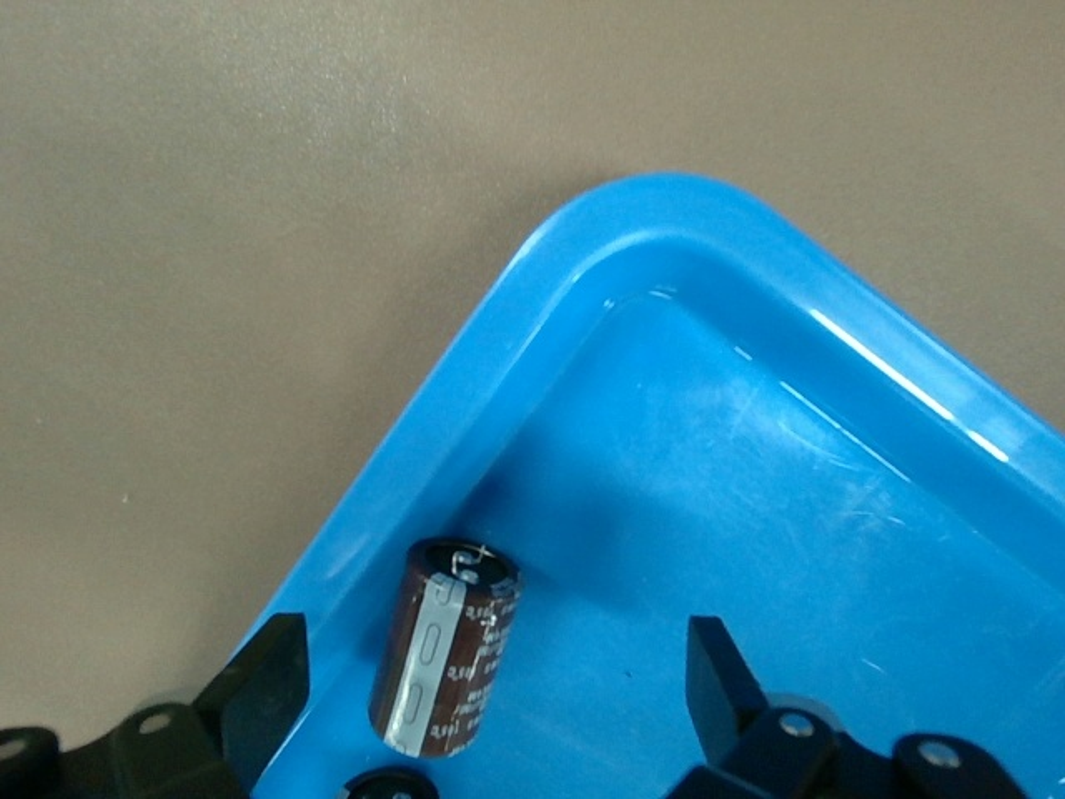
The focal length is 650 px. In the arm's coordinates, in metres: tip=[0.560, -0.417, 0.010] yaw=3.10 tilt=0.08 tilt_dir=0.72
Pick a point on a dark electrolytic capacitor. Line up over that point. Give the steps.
Dark electrolytic capacitor: pixel (460, 590)
Where the gripper would land: (497, 650)
Error right in the image ≈ -0.006 m
Error up in the image ≈ 0.023 m
Image right, in the arm's axes = (cos(yaw), sin(yaw)) = (cos(3.10), sin(3.10)) = (-0.999, 0.042)
Image up, in the arm's axes = (-sin(yaw), cos(yaw)) = (-0.042, -0.999)
Move = error right · image right + error up · image up = -0.006 · (-0.999, 0.042) + 0.023 · (-0.042, -0.999) = (0.005, -0.023) m
New position = tip + move = (0.560, -0.417) + (0.005, -0.023) = (0.565, -0.440) m
Length of the move = √(0.005² + (-0.023)²) = 0.024 m
Lined up before the move (within 0.02 m)? 0.024 ≥ 0.02, so no
